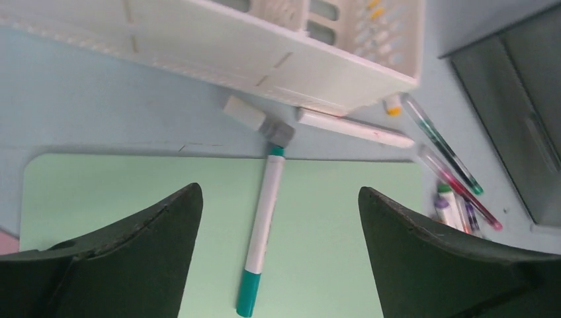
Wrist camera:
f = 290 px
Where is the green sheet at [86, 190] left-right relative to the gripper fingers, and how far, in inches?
The side offset from the fingertips to the green sheet at [86, 190] works out to 4.6 inches to the left.
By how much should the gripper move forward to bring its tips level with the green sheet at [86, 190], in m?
The forward distance from the fingertips along the tool axis to the green sheet at [86, 190] is 0.014 meters.
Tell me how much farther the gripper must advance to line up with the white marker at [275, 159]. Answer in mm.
The forward distance from the fingertips along the tool axis to the white marker at [275, 159] is 55 millimeters.
